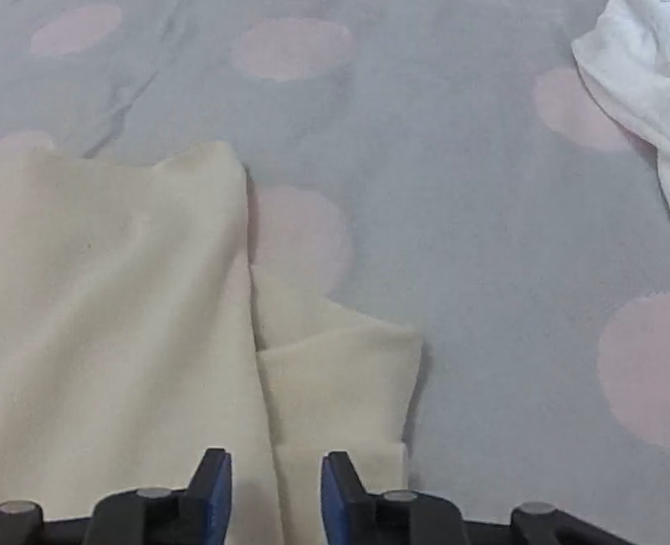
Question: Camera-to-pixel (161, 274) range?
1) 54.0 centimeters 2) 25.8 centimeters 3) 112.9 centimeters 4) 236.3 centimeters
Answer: 2

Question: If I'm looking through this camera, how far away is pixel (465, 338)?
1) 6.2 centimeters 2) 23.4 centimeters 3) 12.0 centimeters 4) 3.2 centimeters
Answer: 2

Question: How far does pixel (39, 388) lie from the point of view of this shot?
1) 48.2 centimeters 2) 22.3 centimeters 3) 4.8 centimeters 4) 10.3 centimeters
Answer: 2

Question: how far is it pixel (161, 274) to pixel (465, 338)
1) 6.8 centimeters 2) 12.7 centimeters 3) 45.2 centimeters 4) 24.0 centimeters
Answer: 2

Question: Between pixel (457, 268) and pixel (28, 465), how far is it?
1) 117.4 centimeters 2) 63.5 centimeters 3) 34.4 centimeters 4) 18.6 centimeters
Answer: 4

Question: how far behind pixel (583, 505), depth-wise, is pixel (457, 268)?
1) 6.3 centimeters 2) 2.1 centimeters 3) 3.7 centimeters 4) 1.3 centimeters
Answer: 1

